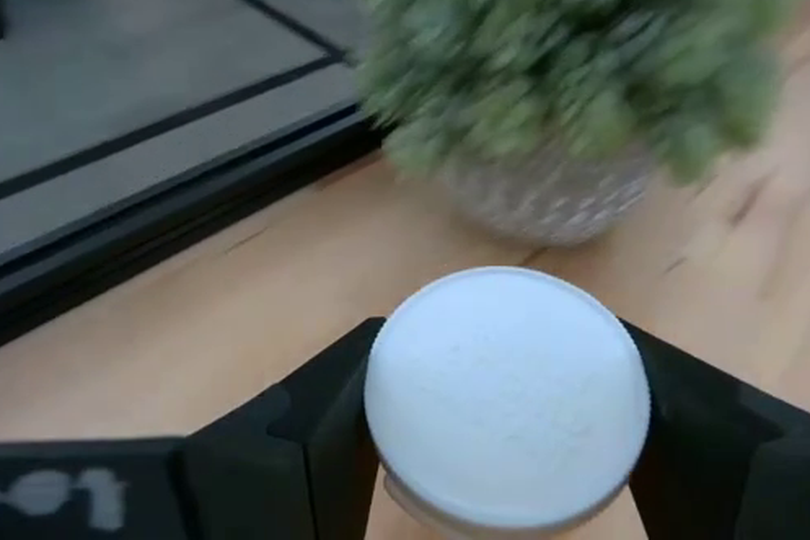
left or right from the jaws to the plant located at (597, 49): right
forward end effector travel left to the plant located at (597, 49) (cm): 6.6
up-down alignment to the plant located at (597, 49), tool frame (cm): up 5.8
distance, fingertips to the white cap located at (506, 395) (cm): 2.4
